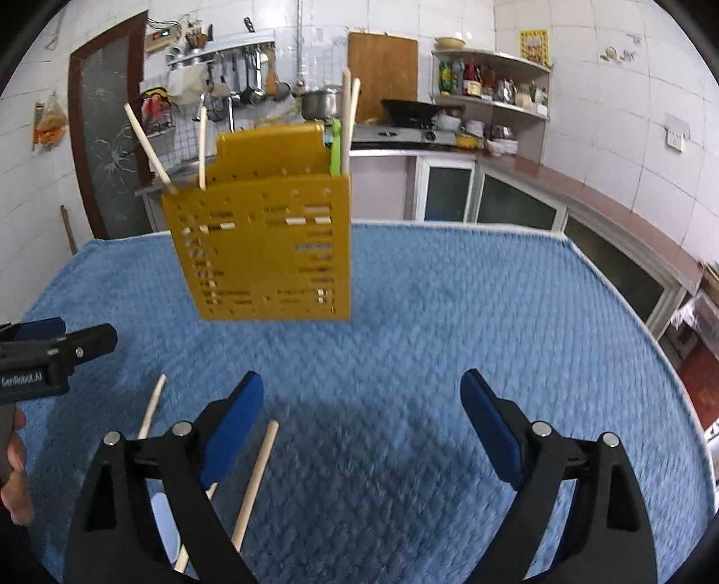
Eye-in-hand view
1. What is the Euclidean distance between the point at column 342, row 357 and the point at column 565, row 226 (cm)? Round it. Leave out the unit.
96
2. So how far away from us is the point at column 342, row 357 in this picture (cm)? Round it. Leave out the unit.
22
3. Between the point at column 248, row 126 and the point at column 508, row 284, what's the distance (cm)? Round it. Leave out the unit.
147
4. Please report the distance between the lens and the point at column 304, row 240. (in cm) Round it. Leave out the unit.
20
